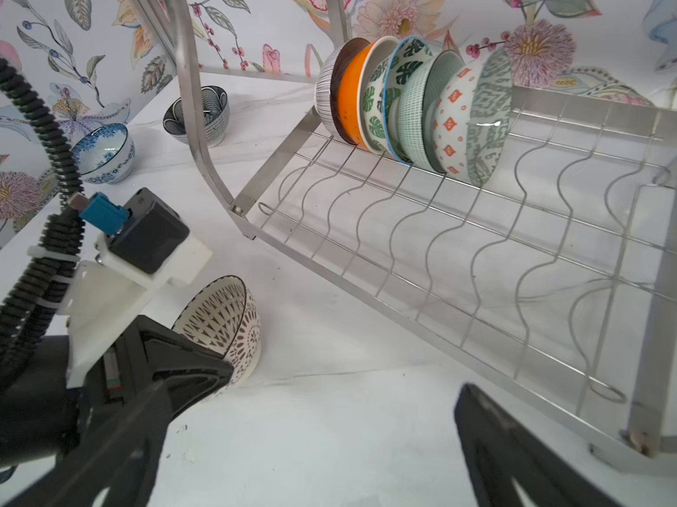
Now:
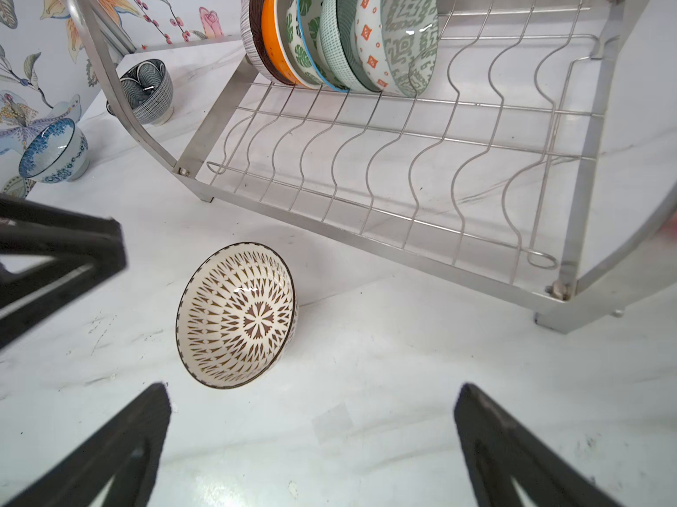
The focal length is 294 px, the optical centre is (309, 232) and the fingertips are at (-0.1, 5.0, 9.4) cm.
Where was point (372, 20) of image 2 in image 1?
[459, 116]
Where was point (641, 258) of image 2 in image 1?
out of view
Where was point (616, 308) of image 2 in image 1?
out of view
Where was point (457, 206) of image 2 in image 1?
[521, 312]
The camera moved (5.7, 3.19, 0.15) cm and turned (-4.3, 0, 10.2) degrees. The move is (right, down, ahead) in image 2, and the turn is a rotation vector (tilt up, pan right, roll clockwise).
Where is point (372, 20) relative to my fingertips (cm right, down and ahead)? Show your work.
Match in image 1: (459, 116)
Lens distortion: small
Without the rotation = (459, 116) rotated by (4.3, 0, -10.2) degrees = (439, 64)
Parallax in x = 439 - 372 = 67 px
Pixels from centre = 439 - 309 = 130 px
Depth = (focal length * move right - pixels from centre * move ahead) / parallax = (294 * 5.7 - 130 * 0.15) / 67 = (1675.8 - 19.5) / 67 = 1656.3 / 67 = 24.7 cm
Right of the camera ~ 5.4 cm
Down from the camera ~ -16.7 cm
From the fingertips = (right, down, depth) - fingertips = (5.4, -16.7, 24.7) - (-0.1, 5.0, 9.4) = (5.5, -21.7, 15.3) cm
Would closing now pinch that exact spot? no
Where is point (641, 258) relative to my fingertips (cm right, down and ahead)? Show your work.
Match in image 1: out of view, so can't triangulate
Estimated depth ~ 12.3 cm
Right of the camera = (x - centre x) * depth / focal length = (641 - 309) * 12.3 / 294 = 13.9 cm
Down from the camera = (y - centre y) * depth / focal length = (258 - 232) * 12.3 / 294 = 1.1 cm
From the fingertips = (right, down, depth) - fingertips = (13.9, 1.1, 12.3) - (-0.1, 5.0, 9.4) = (14.0, -3.9, 2.9) cm
Would closing now pinch that exact spot? no
